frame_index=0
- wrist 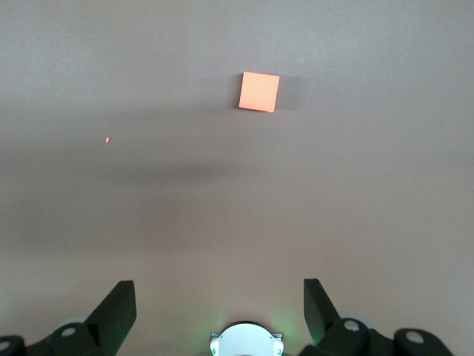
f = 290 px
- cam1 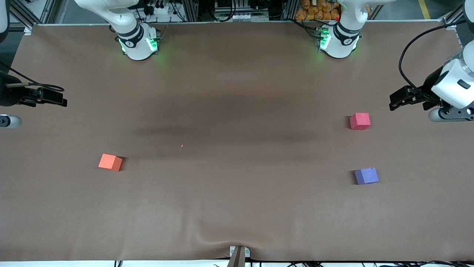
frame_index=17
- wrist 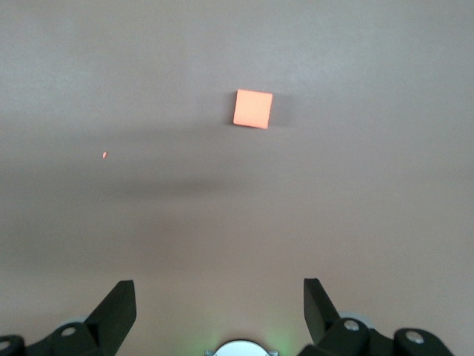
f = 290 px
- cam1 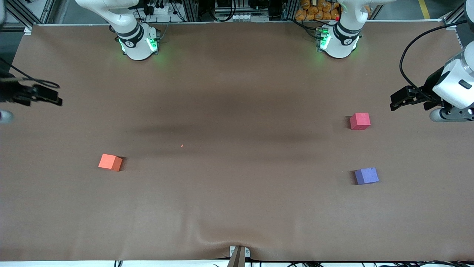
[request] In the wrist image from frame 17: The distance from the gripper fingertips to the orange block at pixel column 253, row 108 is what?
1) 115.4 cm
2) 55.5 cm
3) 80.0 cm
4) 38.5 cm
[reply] 4) 38.5 cm
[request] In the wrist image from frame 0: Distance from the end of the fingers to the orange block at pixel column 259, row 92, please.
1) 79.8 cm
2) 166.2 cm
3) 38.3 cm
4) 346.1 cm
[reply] 3) 38.3 cm
